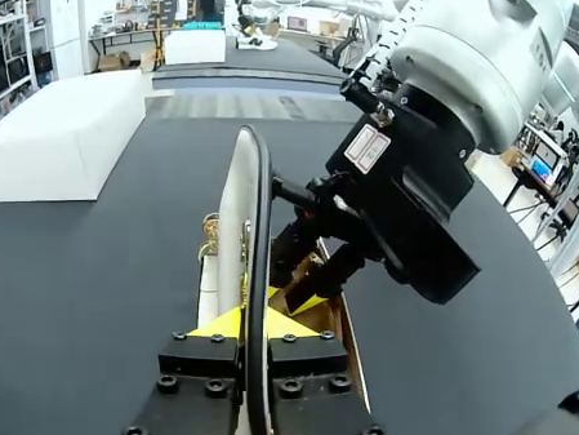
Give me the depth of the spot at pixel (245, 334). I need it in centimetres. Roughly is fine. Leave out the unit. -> 10
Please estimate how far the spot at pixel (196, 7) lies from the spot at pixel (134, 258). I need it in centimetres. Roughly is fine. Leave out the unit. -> 527
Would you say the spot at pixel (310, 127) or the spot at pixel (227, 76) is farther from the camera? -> spot at pixel (227, 76)
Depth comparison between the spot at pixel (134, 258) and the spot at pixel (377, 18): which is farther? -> spot at pixel (377, 18)
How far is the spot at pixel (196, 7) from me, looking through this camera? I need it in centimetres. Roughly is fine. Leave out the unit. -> 365
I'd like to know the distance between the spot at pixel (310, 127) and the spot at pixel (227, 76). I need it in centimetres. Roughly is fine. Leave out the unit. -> 59
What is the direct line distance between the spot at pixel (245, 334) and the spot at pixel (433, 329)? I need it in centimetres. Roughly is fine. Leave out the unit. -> 36
